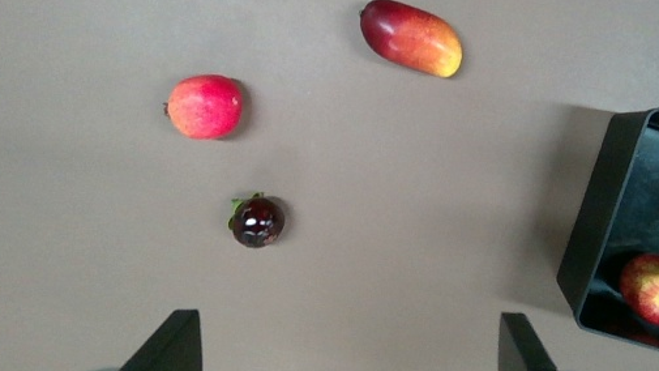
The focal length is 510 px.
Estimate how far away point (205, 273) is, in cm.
64.1
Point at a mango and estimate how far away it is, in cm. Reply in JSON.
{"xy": [411, 38], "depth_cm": 54.0}
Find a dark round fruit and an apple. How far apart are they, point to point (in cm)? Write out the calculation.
Dark round fruit: at (257, 220), depth ≈ 58.0 cm
Apple: at (655, 288), depth ≈ 55.3 cm
Offset across the image ≈ 45.0 cm
Depth offset = 58.0 − 55.3 = 2.7 cm
Distance = √(offset across the image² + depth offset²) = √(45.0² + 2.7²) = 45.1 cm
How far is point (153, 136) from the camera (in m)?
0.62
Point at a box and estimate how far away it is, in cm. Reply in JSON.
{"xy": [598, 220], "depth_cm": 54.5}
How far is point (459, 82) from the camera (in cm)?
59.9
